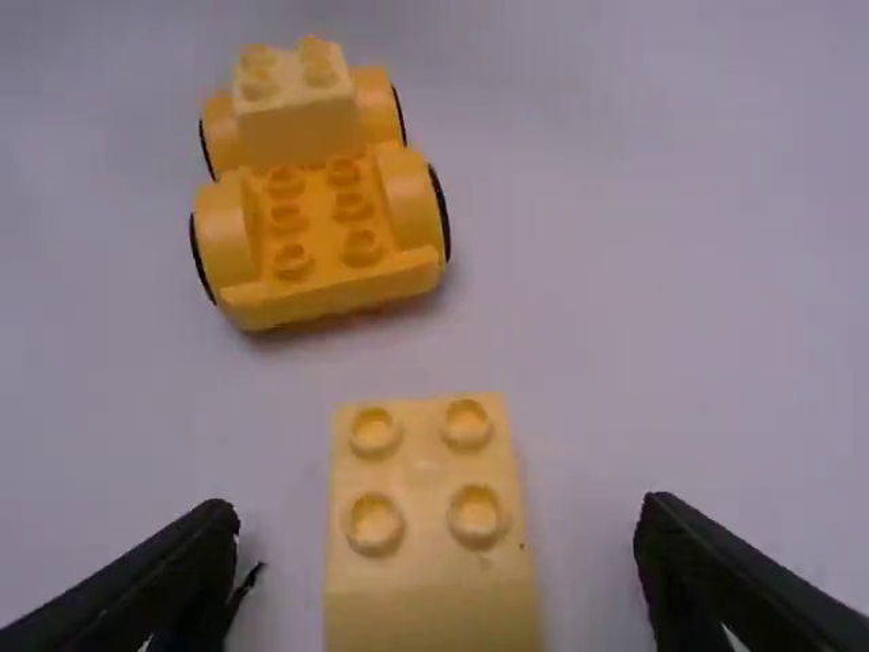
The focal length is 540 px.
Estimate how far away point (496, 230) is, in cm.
15.7
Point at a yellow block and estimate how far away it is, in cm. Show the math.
Pixel: (429, 573)
Edge pixels: (329, 522), (524, 522)
Apparent size = 524 - 329 = 195 px
Physical size ≈ 3.2 cm
Distance from the camera = focal length * physical size / apparent size = 540 * 3.2 / 195 = 8.9 cm
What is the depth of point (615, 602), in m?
0.10
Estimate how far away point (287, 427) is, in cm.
12.0
